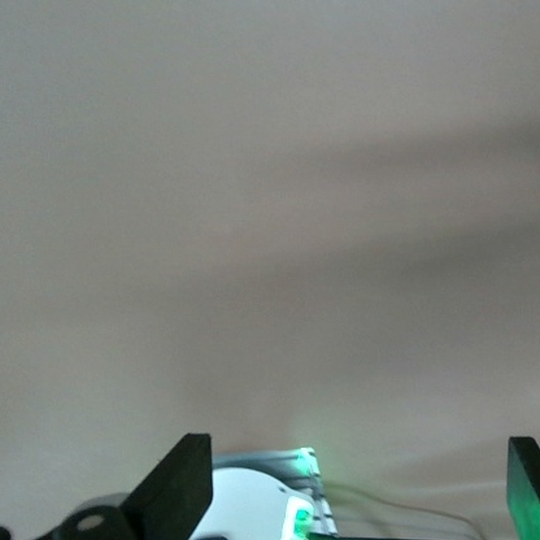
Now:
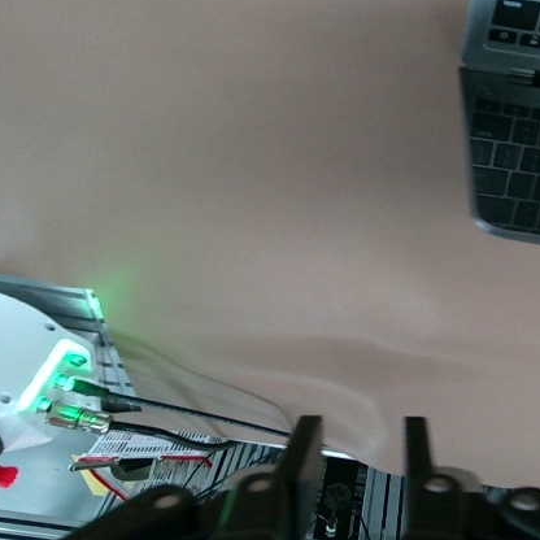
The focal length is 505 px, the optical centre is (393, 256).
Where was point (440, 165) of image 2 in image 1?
out of view
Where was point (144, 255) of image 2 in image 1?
[356, 406]
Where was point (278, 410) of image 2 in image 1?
[467, 524]
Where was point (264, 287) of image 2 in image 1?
[451, 408]
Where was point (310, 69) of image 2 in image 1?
[478, 240]
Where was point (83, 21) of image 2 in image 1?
[326, 249]
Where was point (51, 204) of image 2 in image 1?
[287, 383]
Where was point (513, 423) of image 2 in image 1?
out of view
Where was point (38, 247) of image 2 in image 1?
[271, 421]
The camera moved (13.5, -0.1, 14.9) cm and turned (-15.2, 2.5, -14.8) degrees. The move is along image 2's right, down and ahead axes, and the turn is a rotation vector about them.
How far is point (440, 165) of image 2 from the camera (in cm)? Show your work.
Match in image 1: out of view, so can't triangulate
Depth ≈ 36.8 cm
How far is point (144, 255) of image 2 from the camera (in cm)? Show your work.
Match in image 1: (356, 406)
Lens distortion: small
With the camera's turn undone = (356, 406) rotated by (15.2, -2.5, 14.8) degrees = (317, 253)
Parallax in x = 317 − 144 = 173 px
Pixels from centre = 317 − 393 = -76 px
Depth = (focal length × move right − pixels from centre × move ahead) ÷ parallax = (505 × 13.5 − (-76) × 14.9) ÷ 173 = (6817.5 − (-1132.4)) ÷ 173 = 7949.9 ÷ 173 = 46.0 cm
